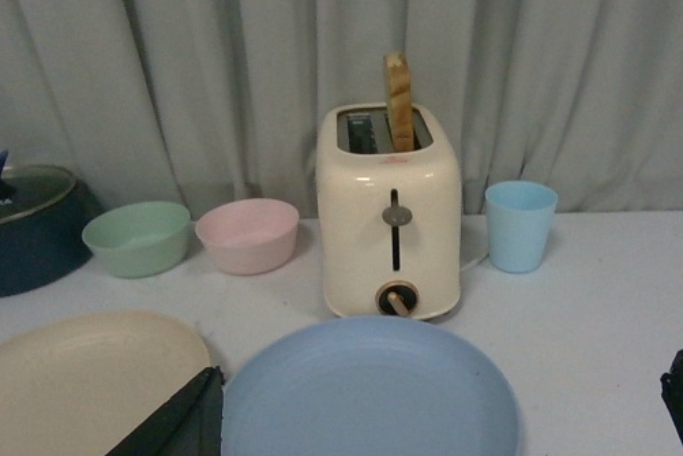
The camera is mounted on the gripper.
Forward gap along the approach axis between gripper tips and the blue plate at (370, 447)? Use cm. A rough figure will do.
Roughly 20 cm.

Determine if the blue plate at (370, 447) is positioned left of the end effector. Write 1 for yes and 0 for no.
1

